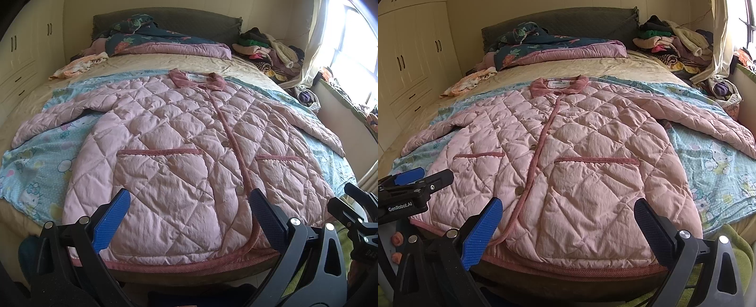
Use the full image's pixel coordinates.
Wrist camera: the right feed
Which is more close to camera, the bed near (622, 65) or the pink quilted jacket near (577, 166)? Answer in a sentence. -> The pink quilted jacket is nearer the lens.
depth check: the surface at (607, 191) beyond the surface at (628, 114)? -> no
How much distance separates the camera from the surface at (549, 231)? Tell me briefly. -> About 18.7 cm.
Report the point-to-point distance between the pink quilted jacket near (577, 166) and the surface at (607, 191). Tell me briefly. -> Roughly 6.4 cm.
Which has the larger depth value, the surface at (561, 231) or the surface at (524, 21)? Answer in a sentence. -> It's the surface at (524, 21).
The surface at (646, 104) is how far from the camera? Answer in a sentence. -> The depth is 38.3 cm.
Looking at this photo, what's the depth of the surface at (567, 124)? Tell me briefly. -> Looks like 36.0 cm.
